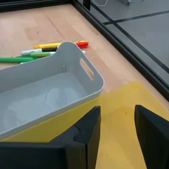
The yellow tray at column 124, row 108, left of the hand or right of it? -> right
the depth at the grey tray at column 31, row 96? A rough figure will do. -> 30 cm
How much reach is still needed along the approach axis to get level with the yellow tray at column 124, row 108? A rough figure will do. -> 18 cm
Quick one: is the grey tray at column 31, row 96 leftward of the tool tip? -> yes
